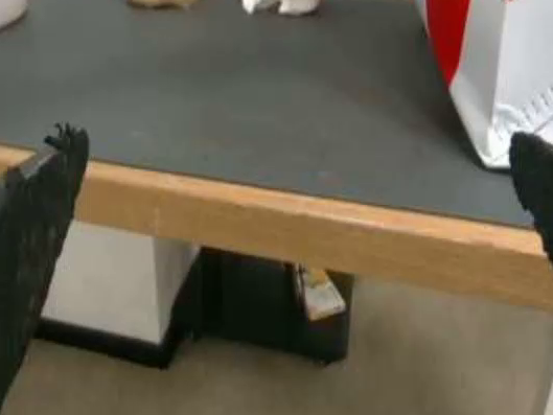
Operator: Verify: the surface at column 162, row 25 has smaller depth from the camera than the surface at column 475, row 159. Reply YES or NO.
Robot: NO
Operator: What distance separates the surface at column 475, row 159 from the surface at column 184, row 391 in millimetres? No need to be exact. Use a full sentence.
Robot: Between the surface at column 475, row 159 and the surface at column 184, row 391, the distance is 1029 millimetres.
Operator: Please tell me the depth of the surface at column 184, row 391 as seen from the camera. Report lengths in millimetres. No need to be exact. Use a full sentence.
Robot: From where the picture was taken, the surface at column 184, row 391 is about 1218 millimetres away.
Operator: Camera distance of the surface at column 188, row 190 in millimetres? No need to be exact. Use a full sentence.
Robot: The range from the camera to the surface at column 188, row 190 is 279 millimetres.
